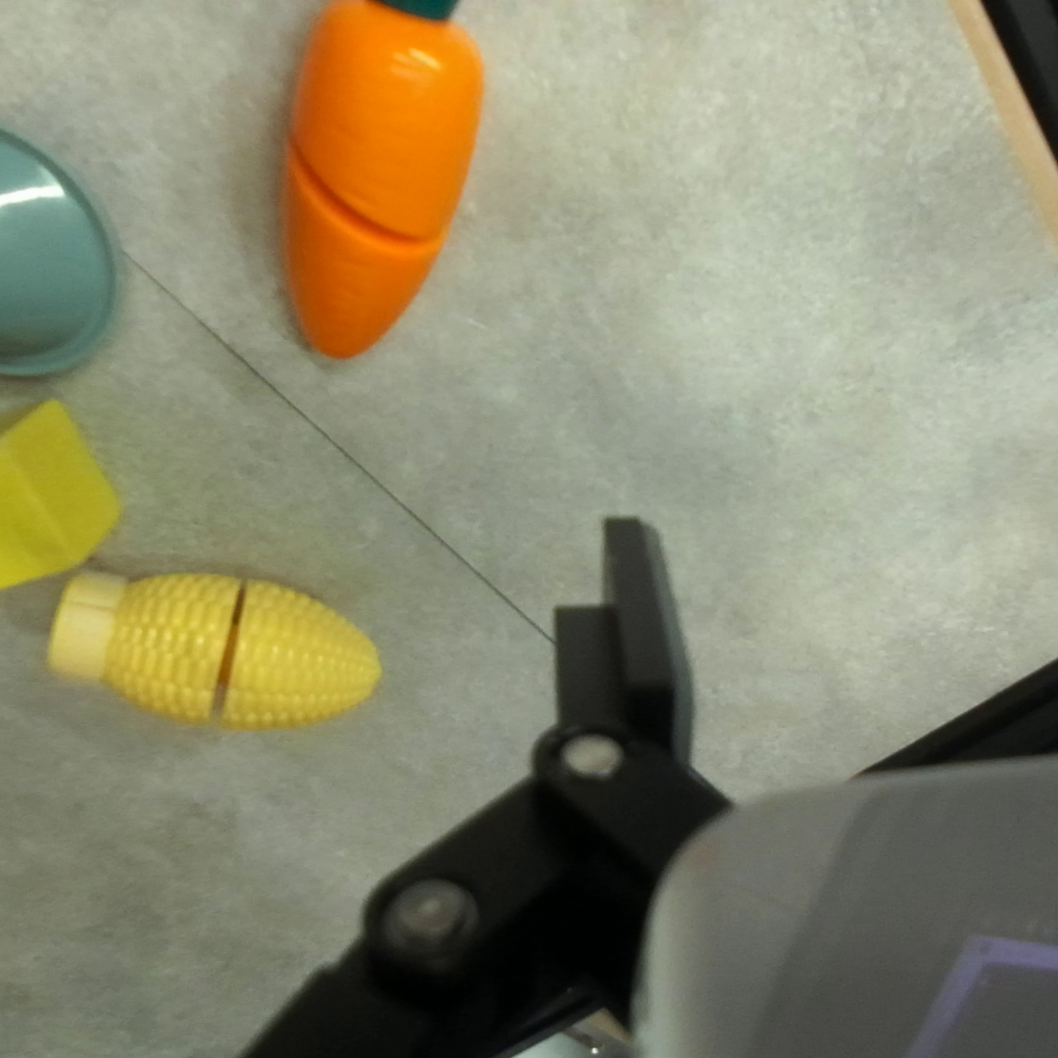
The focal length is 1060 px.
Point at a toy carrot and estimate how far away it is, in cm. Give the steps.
Location: (382, 137)
Edge pixels: (286, 163), (461, 188)
Size in pixels = sqrt((461 - 286)^2 + (188 - 163)^2) = 177 px
Physical size: about 3.2 cm
Distance from the camera = focal length * physical size / size in pixels = 1060 * 3.2 / 177 = 19.2 cm
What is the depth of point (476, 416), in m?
0.257
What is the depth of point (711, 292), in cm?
24.7
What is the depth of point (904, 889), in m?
0.073
